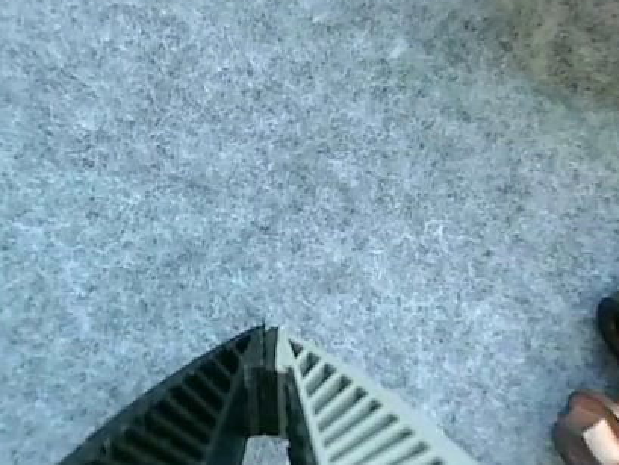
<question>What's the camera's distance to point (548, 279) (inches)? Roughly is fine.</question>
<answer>About 6 in.</answer>
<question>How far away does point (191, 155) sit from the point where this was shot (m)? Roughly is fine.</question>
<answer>About 0.13 m.</answer>
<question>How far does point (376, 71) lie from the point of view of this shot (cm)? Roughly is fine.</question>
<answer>About 14 cm.</answer>
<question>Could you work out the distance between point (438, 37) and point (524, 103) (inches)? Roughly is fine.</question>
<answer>About 1 in.</answer>
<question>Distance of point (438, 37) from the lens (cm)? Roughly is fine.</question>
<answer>About 14 cm.</answer>
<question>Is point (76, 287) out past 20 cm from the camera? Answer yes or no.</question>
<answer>No.</answer>
